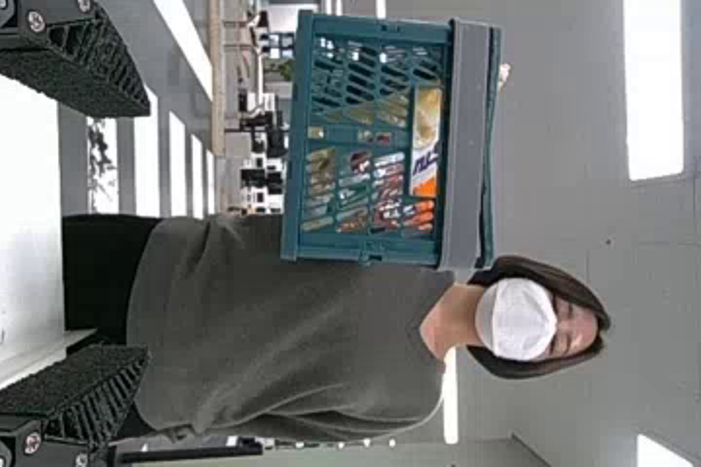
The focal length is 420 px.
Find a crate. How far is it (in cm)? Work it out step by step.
Position in the image: (380, 69)
Edges: (290, 135), (490, 146)
Apparent size = √((490 - 290)² + (146 - 135)²) = 200 px
True size ≈ 23.8 cm
Depth = focal length · true size / apparent size = 420 · 23.8 / 200 = 50.0 cm
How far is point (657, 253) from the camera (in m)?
2.122
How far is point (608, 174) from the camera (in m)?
2.411
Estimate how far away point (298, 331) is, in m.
0.675
